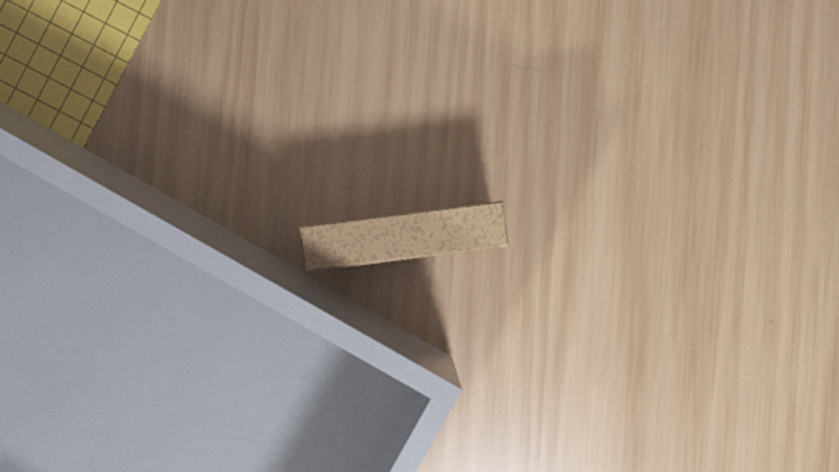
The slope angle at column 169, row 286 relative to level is 0°.
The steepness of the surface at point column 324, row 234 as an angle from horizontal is 0°.
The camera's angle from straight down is 1°.
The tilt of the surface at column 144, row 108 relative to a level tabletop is 0°.
